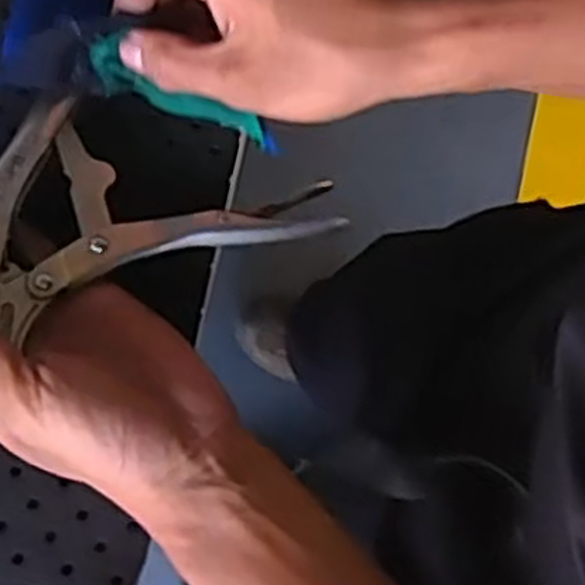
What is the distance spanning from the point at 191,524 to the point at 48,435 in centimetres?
6.6

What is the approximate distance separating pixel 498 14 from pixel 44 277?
0.722 feet

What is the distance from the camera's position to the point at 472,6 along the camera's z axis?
1.276ft

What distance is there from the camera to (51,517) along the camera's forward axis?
0.42 meters

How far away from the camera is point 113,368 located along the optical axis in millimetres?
403

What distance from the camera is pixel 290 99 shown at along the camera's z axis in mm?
400

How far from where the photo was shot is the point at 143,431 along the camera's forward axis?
384 mm

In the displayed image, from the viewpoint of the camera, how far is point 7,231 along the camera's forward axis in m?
0.42

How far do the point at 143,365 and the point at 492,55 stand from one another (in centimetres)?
19.2

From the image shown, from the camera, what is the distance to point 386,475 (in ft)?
1.56

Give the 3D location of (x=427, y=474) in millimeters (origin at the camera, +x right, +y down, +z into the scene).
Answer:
(56, 76, 444)

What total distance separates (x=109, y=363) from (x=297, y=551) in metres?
0.10

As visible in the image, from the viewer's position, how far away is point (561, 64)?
15.66 inches

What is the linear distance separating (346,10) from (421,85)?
44mm

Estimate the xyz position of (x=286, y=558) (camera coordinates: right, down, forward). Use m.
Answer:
(-0.004, 0.099, 0.384)

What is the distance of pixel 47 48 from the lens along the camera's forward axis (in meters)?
0.44

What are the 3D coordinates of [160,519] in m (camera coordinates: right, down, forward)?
(-0.053, 0.089, 0.394)
